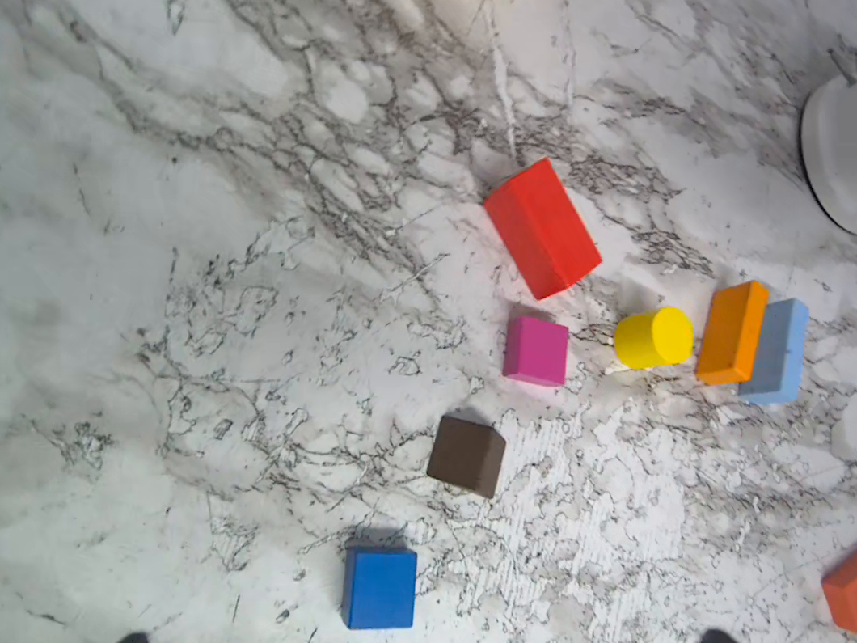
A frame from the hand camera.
Operator: Suppose the brown block seen at (470, 448) gets towed away from the narrow orange block seen at (733, 323). Which side of the brown block seen at (470, 448) is at the front, right or left?
Robot: left
Operator: A horizontal line sweeps up the photo from the bottom edge. Which of the brown block seen at (470, 448) or the narrow orange block seen at (733, 323) does it touch first?
Robot: the brown block
Operator: Supposing the image were spun a quarter turn twice, would the brown block seen at (470, 448) lie to the right or left of the narrow orange block seen at (733, 323)?
Robot: right
